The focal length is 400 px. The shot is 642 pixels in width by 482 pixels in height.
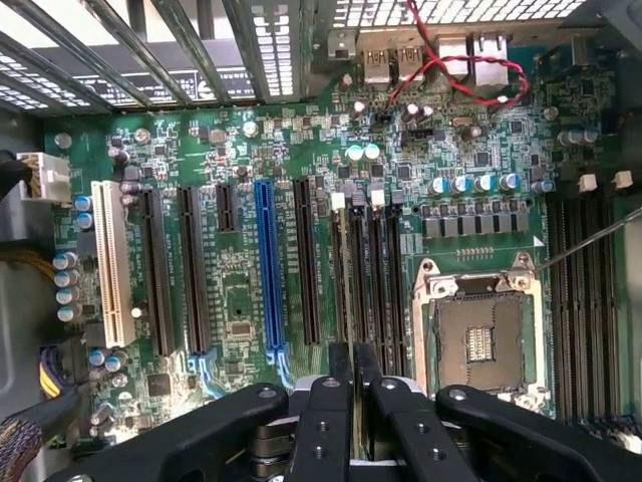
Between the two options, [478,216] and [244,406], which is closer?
[244,406]

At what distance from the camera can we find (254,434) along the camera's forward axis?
96 mm

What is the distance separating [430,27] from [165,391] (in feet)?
0.767

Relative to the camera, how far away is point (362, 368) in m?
0.129

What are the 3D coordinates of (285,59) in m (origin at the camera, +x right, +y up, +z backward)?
(-0.014, 0.077, -0.163)

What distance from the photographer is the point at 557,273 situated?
0.738 feet

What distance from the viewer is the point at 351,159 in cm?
21.3

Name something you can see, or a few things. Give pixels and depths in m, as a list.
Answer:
- bare CPU socket [479,341]: 0.227 m
- ram [347,301]: 0.222 m

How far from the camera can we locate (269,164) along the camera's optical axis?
0.219m

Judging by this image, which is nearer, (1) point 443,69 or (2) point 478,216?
(1) point 443,69

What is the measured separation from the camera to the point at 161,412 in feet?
0.724

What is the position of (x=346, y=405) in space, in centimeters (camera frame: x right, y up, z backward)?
(0.7, -4.0, -9.8)

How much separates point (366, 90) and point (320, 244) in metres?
0.089

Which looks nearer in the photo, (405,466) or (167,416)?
(405,466)

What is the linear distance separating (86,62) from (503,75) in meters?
0.187

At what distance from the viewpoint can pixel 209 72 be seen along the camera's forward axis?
175mm

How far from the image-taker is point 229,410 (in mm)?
94

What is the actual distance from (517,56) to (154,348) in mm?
254
